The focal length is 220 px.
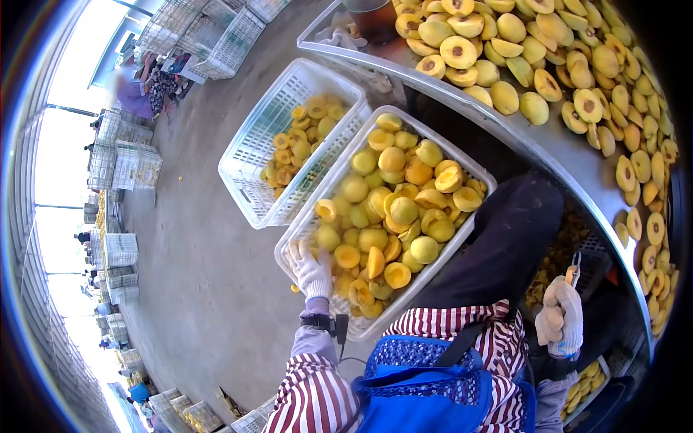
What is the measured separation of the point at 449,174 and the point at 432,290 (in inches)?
10.33

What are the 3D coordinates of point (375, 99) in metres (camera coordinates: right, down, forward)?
(0.106, -0.411, 0.727)

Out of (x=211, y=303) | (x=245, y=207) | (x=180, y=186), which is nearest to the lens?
(x=245, y=207)

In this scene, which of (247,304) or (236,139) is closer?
(236,139)

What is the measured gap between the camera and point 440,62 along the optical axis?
0.306 m

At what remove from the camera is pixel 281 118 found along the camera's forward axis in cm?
80.1

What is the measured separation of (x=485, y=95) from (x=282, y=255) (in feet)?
2.066

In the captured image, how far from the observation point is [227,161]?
2.470 ft

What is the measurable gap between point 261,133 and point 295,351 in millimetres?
753

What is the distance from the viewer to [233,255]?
1.041m

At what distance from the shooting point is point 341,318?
442 mm

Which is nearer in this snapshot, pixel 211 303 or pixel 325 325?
pixel 325 325

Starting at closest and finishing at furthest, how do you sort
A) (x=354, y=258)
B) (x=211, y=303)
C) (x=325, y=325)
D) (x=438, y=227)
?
(x=325, y=325)
(x=438, y=227)
(x=354, y=258)
(x=211, y=303)

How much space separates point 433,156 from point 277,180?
2.028ft

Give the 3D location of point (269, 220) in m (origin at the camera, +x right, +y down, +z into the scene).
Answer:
(-0.232, 0.021, 0.650)

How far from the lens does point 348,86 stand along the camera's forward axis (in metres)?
0.568

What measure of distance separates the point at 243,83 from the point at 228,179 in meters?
0.874

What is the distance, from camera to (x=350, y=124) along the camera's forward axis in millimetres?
601

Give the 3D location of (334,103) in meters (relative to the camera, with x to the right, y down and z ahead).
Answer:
(-0.045, -0.432, 0.802)

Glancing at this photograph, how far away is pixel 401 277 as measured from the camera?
50.7 centimetres

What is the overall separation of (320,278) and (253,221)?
314mm

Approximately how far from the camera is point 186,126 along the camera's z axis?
140.8 centimetres
